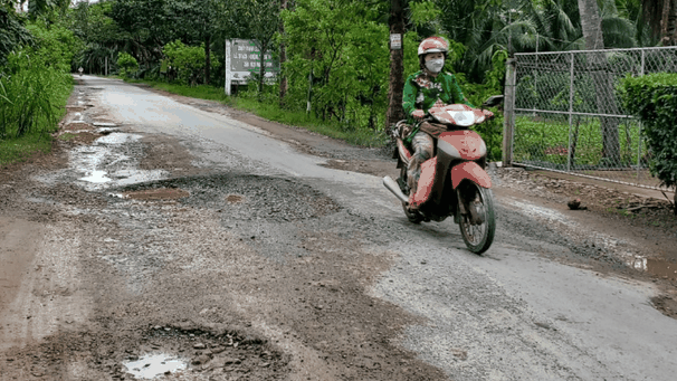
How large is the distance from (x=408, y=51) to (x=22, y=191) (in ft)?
31.6

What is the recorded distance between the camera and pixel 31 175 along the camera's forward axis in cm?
945

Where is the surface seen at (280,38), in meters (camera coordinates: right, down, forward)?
(-1.59, -4.21, 20.33)

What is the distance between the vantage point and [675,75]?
8.09 meters

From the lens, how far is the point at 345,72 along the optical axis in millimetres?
17211

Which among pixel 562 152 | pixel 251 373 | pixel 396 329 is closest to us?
pixel 251 373

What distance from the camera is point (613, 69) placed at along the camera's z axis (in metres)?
10.7

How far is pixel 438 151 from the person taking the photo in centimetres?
634

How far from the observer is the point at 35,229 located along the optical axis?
21.6 ft

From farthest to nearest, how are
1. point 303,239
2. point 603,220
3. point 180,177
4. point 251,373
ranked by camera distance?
point 180,177 → point 603,220 → point 303,239 → point 251,373

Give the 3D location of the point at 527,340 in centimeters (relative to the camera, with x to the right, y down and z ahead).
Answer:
(110, 87, 424)

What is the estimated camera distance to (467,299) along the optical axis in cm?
492

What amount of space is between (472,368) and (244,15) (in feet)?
82.5

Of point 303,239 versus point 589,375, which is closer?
point 589,375

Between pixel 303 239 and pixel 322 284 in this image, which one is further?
pixel 303 239

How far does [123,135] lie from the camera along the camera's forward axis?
47.1 ft

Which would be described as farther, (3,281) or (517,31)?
(517,31)

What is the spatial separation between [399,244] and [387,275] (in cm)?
100

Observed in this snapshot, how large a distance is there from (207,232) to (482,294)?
2.67 meters

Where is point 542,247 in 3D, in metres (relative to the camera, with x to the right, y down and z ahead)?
(1.87, 0.52, 6.71)

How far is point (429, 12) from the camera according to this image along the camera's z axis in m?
16.5

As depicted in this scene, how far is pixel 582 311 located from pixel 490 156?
7922 millimetres

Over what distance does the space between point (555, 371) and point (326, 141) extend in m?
11.9
